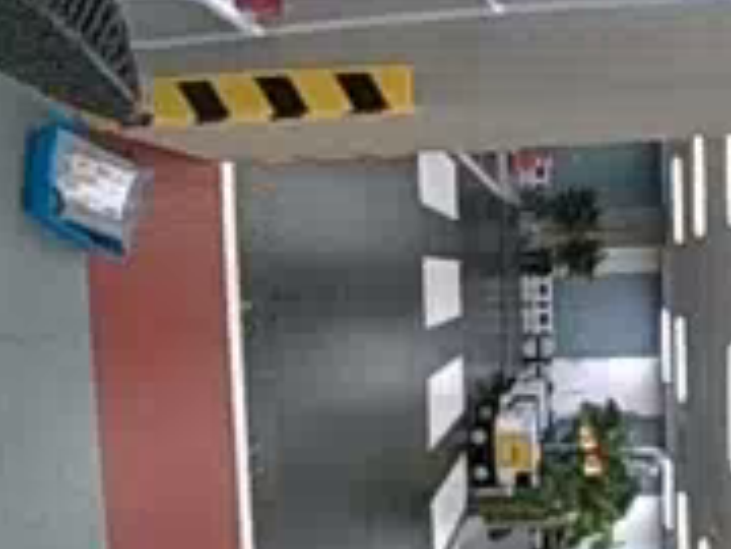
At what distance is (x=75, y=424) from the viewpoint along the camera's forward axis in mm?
2133

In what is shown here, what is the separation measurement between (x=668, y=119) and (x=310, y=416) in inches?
84.86

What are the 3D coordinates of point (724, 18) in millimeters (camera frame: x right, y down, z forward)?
(770, -549, 1834)

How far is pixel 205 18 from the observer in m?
2.092

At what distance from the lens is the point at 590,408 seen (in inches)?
411.61

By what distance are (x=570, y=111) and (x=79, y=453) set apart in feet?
4.697

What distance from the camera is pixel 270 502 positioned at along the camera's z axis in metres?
3.347

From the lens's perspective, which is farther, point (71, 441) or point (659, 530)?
point (659, 530)

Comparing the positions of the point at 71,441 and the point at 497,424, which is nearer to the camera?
the point at 71,441

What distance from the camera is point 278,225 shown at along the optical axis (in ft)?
11.831

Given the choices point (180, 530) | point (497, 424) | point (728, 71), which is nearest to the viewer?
point (728, 71)

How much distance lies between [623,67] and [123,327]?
140.9cm

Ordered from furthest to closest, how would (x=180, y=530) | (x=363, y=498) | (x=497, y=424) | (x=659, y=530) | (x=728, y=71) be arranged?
(x=659, y=530)
(x=497, y=424)
(x=363, y=498)
(x=180, y=530)
(x=728, y=71)

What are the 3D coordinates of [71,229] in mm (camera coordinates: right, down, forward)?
(-635, -93, 2049)

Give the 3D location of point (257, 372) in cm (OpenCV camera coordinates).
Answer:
(-38.0, 36.2, 329.0)

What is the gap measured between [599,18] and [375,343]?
3411 millimetres

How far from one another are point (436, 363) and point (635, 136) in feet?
15.859

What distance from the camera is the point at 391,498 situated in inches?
214.92

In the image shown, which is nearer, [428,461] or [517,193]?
[428,461]

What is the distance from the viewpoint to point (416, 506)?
20.105 ft

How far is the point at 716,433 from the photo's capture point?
9.437 metres

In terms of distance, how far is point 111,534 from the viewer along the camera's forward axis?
2268 millimetres

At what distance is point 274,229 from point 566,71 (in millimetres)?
1811
